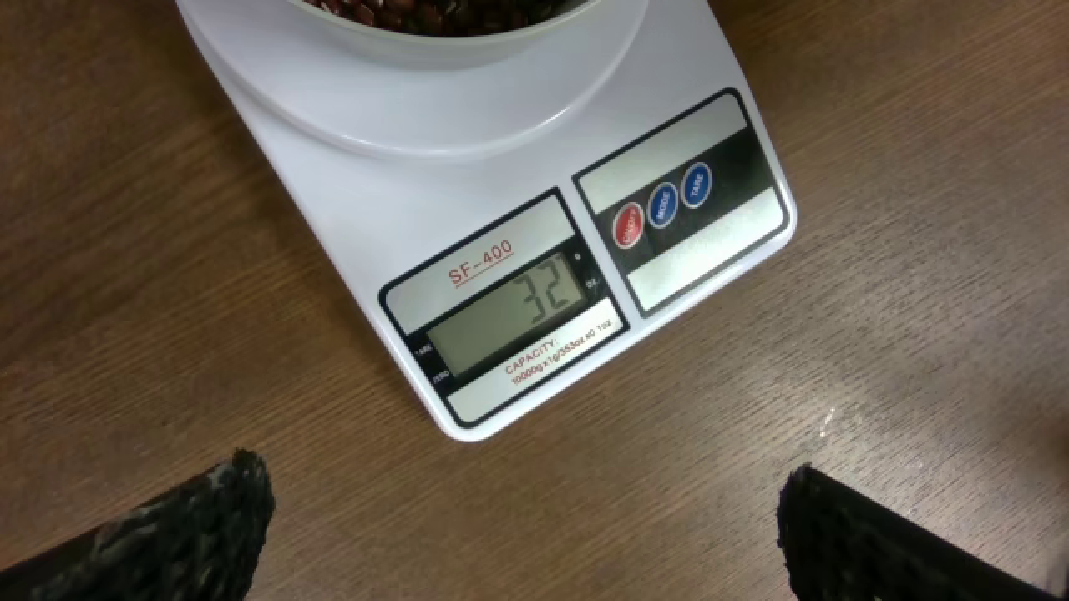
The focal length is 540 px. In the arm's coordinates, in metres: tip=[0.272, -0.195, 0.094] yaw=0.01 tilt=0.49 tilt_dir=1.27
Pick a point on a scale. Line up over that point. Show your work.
Scale: pixel (540, 192)
Going straight down, the gripper lands at: (491, 404)
Gap right in the picture ~ 0.015 m
Gap up in the picture ~ 0.070 m
Picture right, in the arm's axes = (cos(yaw), sin(yaw)) = (cos(0.01), sin(0.01)) = (1.000, 0.010)
Picture up, in the arm's axes = (-sin(yaw), cos(yaw)) = (-0.010, 1.000)
Move = gap right * picture right + gap up * picture up = 0.015 * (1.000, 0.010) + 0.070 * (-0.010, 1.000) = (0.014, 0.070) m
Target = tip + move = (0.272, -0.195) + (0.014, 0.070) = (0.286, -0.125) m
Length of the move = sqrt(0.014**2 + 0.070**2) = 0.071 m
Lined up already (within 0.02 m)? 0.071 >= 0.02, so no
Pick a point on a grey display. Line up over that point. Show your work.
Grey display: pixel (537, 297)
Going straight down, the gripper lands at: (491, 404)
Gap right in the picture ~ 0.014 m
Gap up in the picture ~ 0.036 m
Picture right, in the arm's axes = (cos(yaw), sin(yaw)) = (cos(0.01), sin(0.01)) = (1.000, 0.010)
Picture up, in the arm's axes = (-sin(yaw), cos(yaw)) = (-0.010, 1.000)
Move = gap right * picture right + gap up * picture up = 0.014 * (1.000, 0.010) + 0.036 * (-0.010, 1.000) = (0.014, 0.036) m
Target = tip + move = (0.272, -0.195) + (0.014, 0.036) = (0.286, -0.159) m
Length of the move = sqrt(0.014**2 + 0.036**2) = 0.039 m
Lined up already (within 0.02 m)? 0.039 >= 0.02, so no
